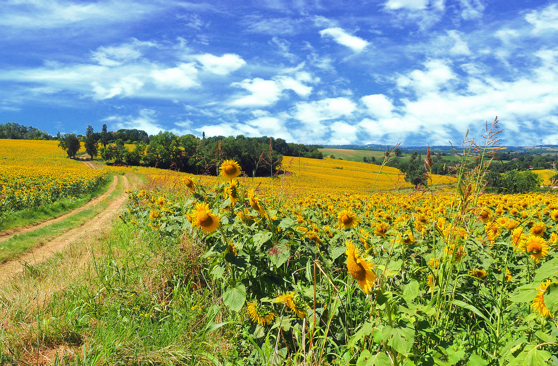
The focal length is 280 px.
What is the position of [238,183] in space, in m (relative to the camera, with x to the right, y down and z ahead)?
(-0.44, 0.00, 3.01)

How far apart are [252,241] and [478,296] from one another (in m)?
2.21

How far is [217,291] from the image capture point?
10.7 ft

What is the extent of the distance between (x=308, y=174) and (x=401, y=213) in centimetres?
3464

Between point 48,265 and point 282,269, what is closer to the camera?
point 282,269

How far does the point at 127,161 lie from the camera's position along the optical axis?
159 feet

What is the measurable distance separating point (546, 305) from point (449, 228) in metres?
0.87

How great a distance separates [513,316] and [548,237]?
6.58ft

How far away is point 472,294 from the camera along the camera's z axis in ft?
8.24

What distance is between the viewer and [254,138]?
4656 centimetres

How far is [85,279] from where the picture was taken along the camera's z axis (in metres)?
3.62

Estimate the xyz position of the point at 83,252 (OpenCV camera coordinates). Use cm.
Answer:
(-372, 133, 535)

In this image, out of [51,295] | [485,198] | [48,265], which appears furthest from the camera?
[485,198]

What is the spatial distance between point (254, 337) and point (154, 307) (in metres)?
1.32

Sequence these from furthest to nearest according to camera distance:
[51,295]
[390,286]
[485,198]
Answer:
1. [485,198]
2. [51,295]
3. [390,286]

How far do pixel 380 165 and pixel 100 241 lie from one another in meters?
6.18

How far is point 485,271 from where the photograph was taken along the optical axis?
2.85 meters

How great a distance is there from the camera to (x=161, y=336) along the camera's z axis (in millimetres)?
2537

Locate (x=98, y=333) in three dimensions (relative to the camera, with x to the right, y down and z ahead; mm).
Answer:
(-1639, 1371, 2547)

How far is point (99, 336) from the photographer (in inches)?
99.3

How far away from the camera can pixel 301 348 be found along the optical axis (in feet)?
6.15

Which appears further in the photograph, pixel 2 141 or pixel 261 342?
pixel 2 141
